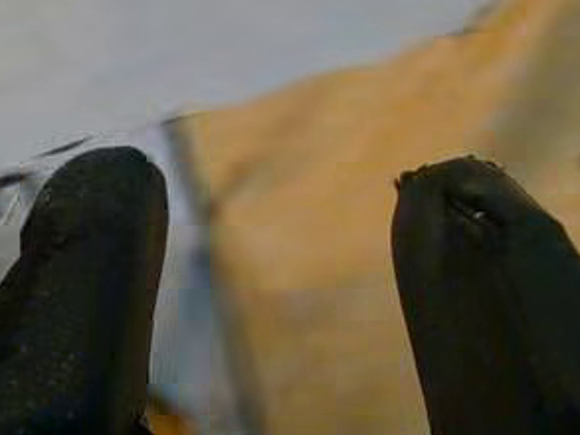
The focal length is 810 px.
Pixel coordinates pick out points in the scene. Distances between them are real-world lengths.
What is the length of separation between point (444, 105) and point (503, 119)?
2.7 cm

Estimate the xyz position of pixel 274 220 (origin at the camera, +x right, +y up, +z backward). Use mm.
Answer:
(-7, -1, -323)

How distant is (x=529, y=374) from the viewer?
0.225 feet

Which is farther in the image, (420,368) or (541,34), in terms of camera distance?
(541,34)

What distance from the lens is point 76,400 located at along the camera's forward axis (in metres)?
0.061

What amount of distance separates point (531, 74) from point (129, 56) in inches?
9.48

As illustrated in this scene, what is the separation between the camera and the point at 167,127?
0.362 meters

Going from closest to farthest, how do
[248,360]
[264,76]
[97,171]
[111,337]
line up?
[111,337], [97,171], [248,360], [264,76]

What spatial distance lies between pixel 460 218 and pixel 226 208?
0.247 meters

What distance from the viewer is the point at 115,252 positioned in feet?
0.252

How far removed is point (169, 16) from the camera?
0.512 meters

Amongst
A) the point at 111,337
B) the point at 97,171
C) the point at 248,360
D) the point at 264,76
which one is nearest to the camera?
the point at 111,337

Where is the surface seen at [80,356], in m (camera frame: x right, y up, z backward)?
(-0.017, -0.011, -0.064)

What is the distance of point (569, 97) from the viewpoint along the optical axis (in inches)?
13.99

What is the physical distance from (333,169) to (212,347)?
0.085 m

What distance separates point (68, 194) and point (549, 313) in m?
0.050

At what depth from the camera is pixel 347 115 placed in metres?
0.347

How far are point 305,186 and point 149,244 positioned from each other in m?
0.244

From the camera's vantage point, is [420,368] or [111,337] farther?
[420,368]

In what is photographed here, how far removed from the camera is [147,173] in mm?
97

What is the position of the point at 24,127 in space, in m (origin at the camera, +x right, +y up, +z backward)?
(-0.145, 0.048, -0.429)

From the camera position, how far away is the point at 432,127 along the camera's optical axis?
0.328 metres
